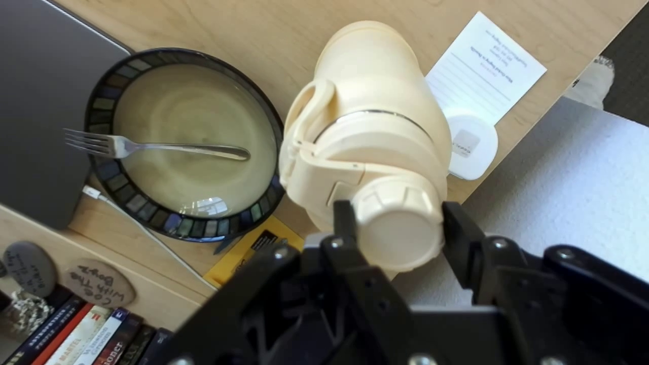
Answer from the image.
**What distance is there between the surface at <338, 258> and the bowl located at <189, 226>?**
13.1 inches

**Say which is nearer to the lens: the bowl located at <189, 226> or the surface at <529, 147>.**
the bowl located at <189, 226>

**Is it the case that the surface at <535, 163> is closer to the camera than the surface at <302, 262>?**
no

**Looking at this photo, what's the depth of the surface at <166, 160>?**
16.2 inches

